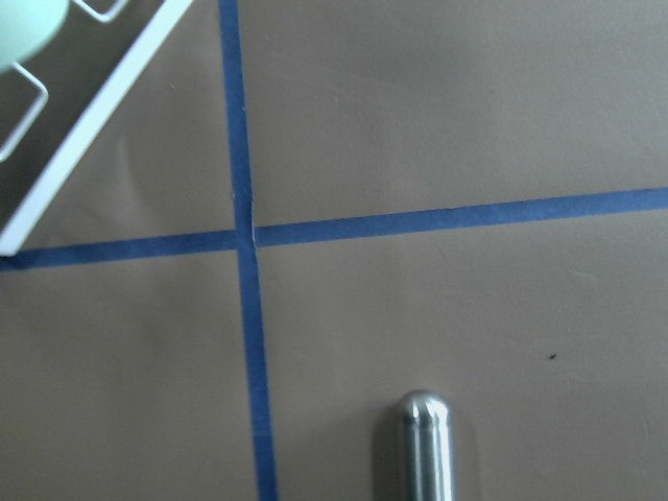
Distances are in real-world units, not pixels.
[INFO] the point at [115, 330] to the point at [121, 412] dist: 4.0 cm.
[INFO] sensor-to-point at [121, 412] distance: 23.4 cm.
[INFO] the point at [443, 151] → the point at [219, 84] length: 11.4 cm.
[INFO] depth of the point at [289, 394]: 22.7 cm.
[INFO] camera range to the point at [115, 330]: 23.7 cm.
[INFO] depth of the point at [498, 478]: 21.7 cm.
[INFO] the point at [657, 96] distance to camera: 22.2 cm.
